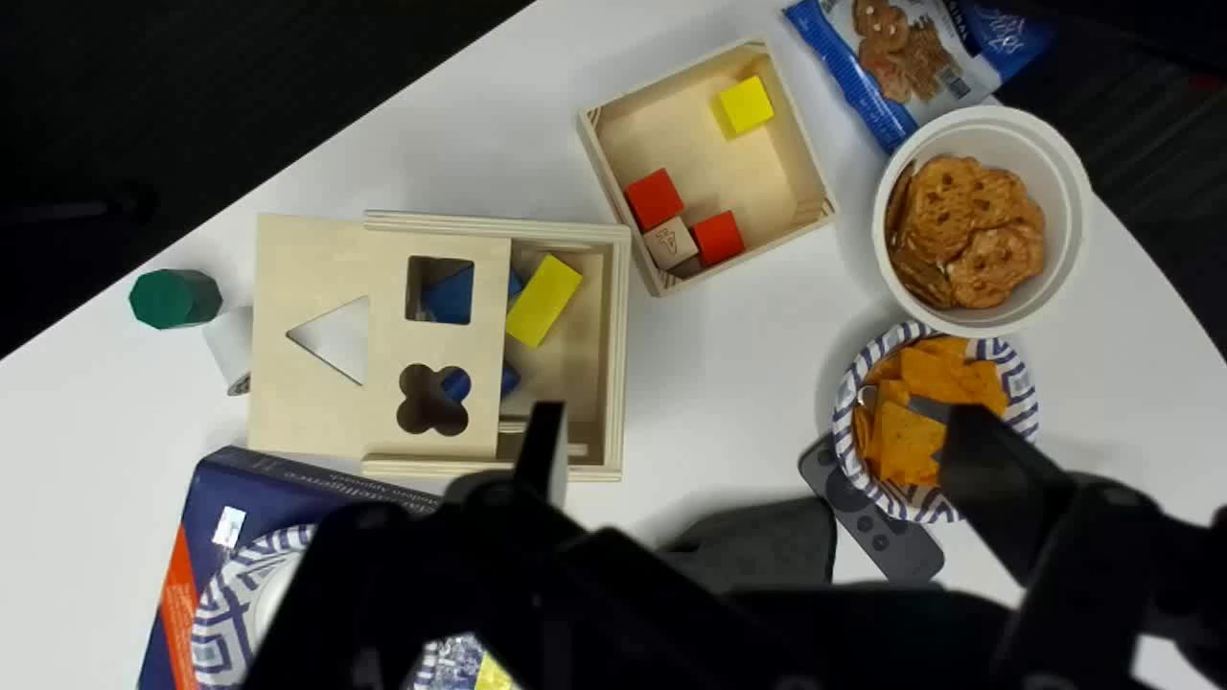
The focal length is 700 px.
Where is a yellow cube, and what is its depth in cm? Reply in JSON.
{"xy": [747, 103], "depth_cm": 49.2}
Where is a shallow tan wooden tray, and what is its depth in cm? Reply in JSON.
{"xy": [747, 183], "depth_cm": 51.6}
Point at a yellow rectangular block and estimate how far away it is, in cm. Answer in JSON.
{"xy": [544, 299], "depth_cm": 47.3}
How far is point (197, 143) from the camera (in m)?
1.257
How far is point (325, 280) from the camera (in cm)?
37.6
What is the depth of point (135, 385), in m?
0.496
